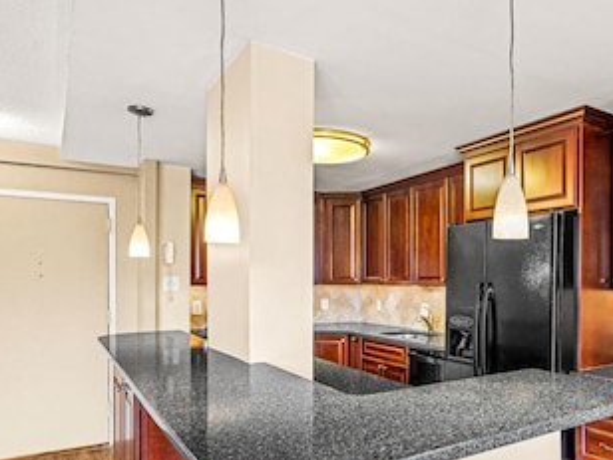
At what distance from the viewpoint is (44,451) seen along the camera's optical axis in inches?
168

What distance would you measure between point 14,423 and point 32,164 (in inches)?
73.4

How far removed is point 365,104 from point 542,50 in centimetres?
93

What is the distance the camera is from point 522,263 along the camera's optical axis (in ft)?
8.61

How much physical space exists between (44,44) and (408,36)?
1552 mm

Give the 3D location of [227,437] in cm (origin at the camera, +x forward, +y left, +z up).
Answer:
(110, 15, -42)

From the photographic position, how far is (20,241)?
14.3ft

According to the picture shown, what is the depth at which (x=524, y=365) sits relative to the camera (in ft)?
8.40

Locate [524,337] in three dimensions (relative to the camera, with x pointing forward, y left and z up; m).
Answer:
(2.57, -1.13, -0.56)

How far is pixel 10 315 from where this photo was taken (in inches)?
169

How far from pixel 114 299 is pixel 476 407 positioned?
12.4 feet

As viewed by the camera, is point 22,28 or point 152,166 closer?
point 22,28

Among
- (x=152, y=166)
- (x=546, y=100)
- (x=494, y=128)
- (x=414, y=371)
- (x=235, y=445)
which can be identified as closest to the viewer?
(x=235, y=445)

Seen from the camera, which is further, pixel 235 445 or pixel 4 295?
pixel 4 295

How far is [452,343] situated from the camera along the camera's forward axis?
3.13m

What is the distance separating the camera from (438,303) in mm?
4370

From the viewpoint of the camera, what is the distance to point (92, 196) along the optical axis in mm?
4545

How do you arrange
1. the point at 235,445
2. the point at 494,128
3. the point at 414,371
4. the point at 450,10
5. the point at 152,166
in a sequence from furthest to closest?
1. the point at 152,166
2. the point at 414,371
3. the point at 494,128
4. the point at 450,10
5. the point at 235,445

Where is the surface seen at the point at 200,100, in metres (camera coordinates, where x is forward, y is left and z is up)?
(2.72, 0.46, 0.59)

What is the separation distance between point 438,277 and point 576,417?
280cm

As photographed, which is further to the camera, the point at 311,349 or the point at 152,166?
the point at 152,166

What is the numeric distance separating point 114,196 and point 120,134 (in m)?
1.26

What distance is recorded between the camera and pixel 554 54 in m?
1.94
